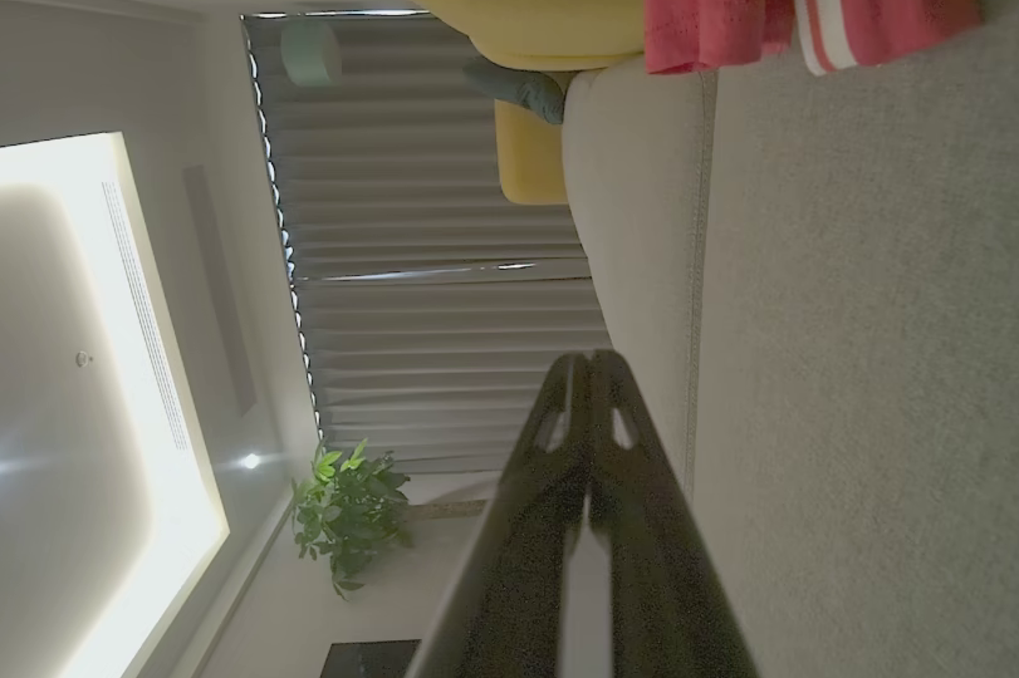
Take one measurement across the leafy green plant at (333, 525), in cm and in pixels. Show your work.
True size ≈ 73.6 cm
Opposite edges: (300, 555), (395, 472)
Size in pixels = sqrt((395 - 300)^2 + (555 - 472)^2) = 126 px
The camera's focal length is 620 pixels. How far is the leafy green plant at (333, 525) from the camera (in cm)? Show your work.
Distance = focal length * true size / size in pixels = 620 * 73.6 / 126 = 362.2 cm
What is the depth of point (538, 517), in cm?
7.3
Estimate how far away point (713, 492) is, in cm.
40.1
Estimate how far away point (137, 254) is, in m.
2.904
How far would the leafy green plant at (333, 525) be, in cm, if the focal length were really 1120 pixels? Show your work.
Distance = focal length * true size / size in pixels = 1120 * 73.6 / 126 = 654.2 cm
